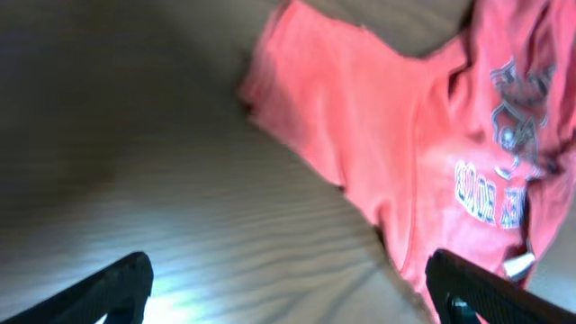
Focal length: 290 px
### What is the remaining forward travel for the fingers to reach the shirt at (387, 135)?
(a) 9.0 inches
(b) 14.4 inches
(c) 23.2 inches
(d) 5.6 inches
(d)

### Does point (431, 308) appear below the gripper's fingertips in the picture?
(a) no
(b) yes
(b)

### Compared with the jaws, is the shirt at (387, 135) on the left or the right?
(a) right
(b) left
(a)

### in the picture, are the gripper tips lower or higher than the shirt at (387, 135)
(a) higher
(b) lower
(b)

